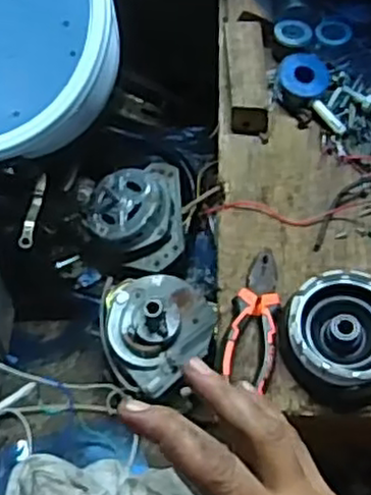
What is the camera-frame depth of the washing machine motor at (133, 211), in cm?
98.7
